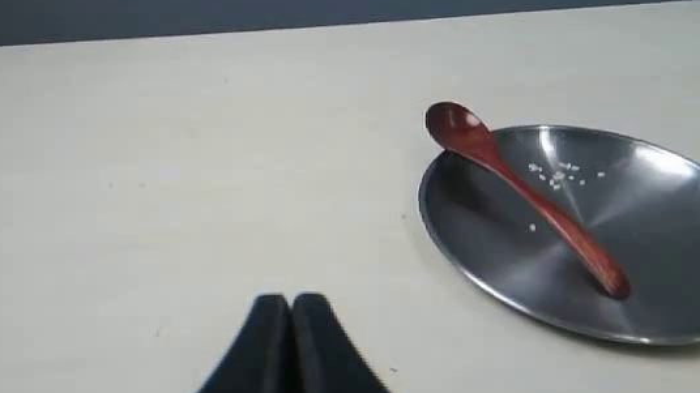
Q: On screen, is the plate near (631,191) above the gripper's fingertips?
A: yes
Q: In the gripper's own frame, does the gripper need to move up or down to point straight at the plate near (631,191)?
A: down
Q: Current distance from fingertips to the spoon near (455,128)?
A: approximately 35.2 centimetres
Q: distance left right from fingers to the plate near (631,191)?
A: 22.4 centimetres to the right
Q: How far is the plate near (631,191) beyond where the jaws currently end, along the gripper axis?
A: approximately 28.8 centimetres
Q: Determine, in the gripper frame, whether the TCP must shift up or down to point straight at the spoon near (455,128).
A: down
